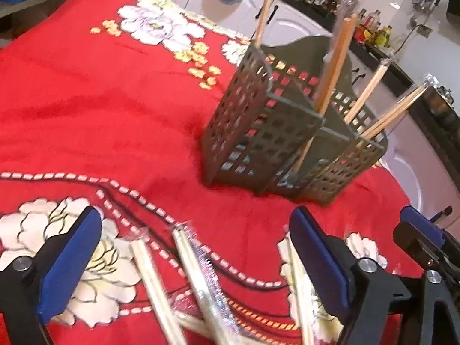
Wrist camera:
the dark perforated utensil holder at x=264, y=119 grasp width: 8.7 cm
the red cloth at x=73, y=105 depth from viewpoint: 23.5 cm
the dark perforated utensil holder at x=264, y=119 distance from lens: 19.8 cm
